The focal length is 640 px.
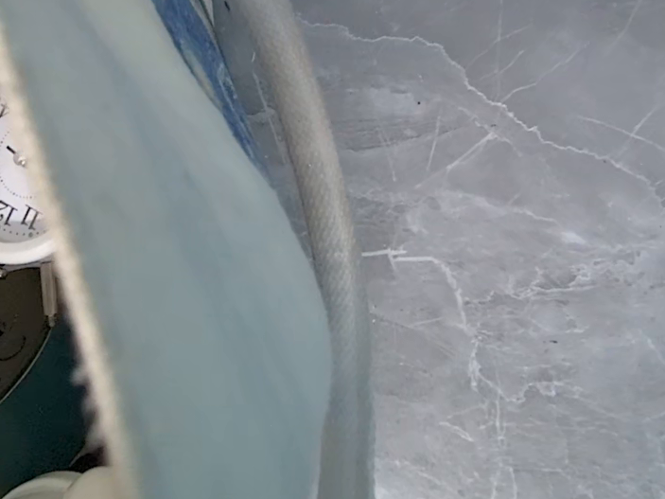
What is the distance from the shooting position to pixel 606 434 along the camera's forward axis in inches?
13.36

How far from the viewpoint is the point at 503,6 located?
1.114 ft

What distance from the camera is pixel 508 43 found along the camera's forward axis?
339mm

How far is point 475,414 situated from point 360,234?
0.096 m

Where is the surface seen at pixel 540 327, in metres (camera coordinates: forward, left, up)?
(0.340, -0.098, -0.031)

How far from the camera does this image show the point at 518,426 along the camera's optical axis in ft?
1.119

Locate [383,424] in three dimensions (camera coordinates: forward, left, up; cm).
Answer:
(34.5, -2.2, -7.7)

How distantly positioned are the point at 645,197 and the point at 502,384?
11.1cm

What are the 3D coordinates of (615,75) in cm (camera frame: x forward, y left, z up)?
(33.8, -14.2, 8.5)

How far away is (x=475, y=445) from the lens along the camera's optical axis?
0.342 meters

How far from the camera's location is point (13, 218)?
0.871ft

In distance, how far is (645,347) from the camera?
0.338 meters

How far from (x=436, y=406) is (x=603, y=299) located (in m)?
0.094

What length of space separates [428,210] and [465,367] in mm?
73

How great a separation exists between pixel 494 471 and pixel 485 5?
21.8 cm

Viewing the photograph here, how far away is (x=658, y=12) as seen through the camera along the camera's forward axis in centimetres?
33.6

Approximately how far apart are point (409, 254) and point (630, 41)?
6.01 inches

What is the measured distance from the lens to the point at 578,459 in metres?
0.340
